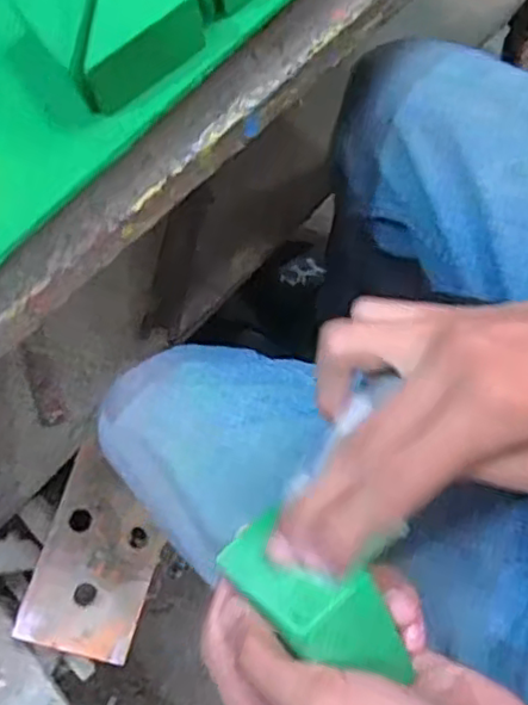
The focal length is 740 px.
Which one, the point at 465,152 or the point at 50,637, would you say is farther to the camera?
the point at 50,637

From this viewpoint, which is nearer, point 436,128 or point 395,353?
point 395,353

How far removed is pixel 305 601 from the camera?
0.804ft

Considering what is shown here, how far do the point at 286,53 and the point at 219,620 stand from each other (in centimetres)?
26.2

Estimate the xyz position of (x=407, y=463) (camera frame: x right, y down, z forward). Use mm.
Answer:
(46, 35, 238)

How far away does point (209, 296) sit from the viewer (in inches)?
23.82

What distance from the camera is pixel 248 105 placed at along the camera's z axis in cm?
35.8

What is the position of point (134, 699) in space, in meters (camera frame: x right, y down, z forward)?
(-0.149, 0.397, 0.880)

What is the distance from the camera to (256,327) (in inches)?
35.05

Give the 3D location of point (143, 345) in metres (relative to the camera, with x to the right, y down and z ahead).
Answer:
(-0.099, -0.007, 0.611)

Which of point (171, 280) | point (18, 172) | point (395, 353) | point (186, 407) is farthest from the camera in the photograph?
point (171, 280)

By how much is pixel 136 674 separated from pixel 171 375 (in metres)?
0.592

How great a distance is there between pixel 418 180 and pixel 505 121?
59mm

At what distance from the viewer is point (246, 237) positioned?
66.5cm

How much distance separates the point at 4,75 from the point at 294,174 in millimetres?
342

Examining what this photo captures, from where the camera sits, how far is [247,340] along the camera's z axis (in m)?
0.869

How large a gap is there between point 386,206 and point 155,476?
0.222 metres

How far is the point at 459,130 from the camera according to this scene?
41.4 cm

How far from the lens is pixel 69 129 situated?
1.038 ft

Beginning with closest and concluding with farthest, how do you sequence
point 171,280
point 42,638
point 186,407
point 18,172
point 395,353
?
point 395,353 < point 18,172 < point 186,407 < point 42,638 < point 171,280

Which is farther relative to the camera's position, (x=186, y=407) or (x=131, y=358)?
(x=131, y=358)

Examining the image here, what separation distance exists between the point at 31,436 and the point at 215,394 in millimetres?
257

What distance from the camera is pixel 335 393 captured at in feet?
0.886
